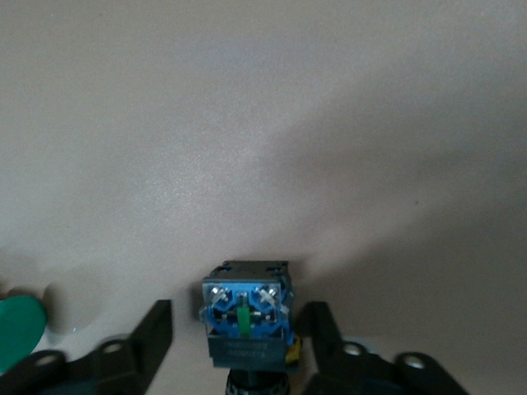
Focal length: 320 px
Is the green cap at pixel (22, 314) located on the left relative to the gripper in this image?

Yes.

